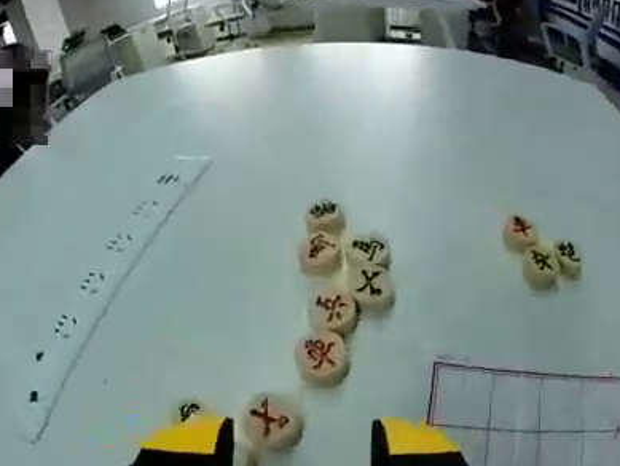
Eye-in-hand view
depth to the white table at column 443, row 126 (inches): 12.5
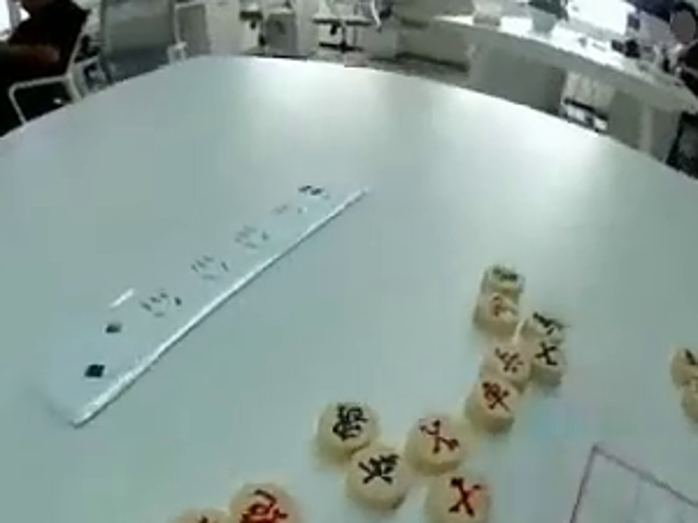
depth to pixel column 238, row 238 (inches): 13.5
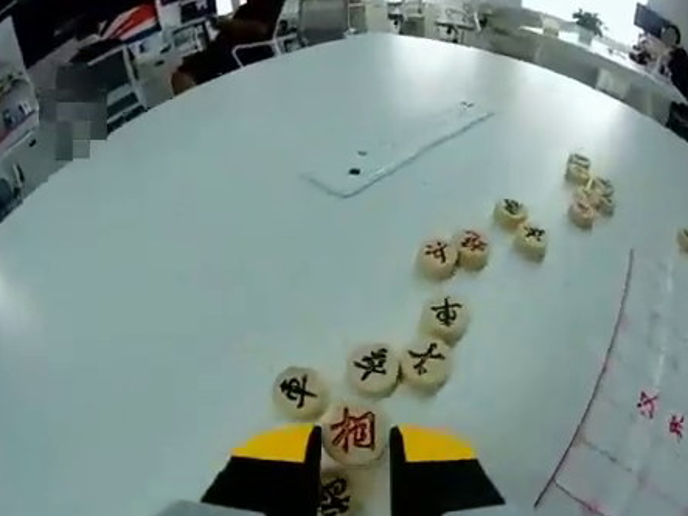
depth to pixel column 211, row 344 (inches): 7.3
